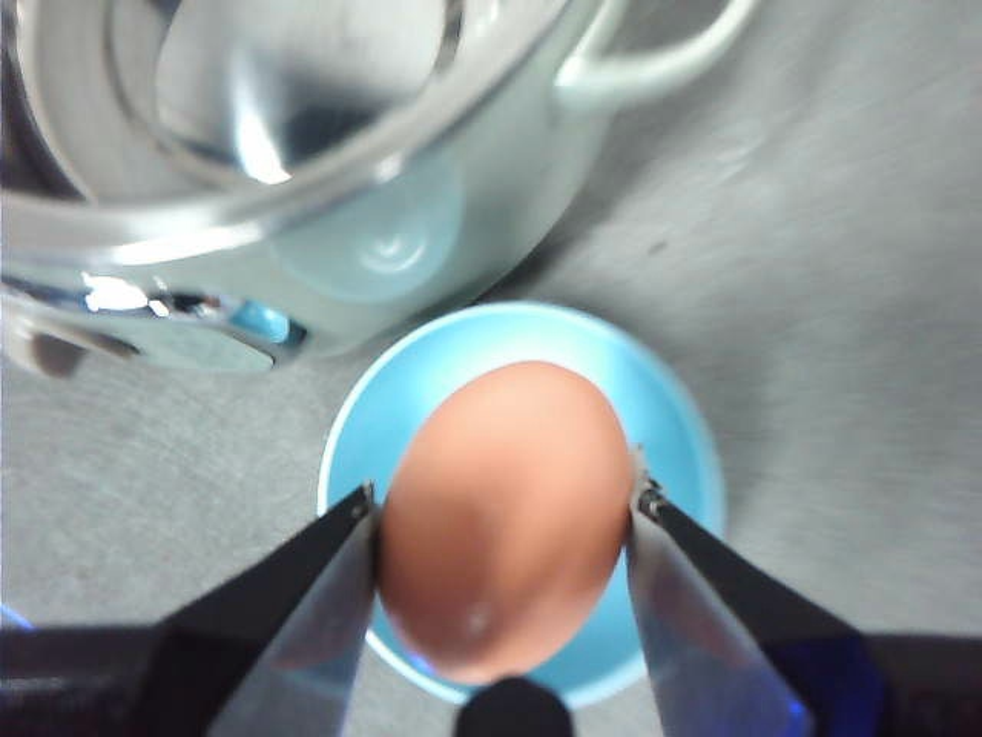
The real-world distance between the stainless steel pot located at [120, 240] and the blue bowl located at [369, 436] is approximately 10.2 centimetres.
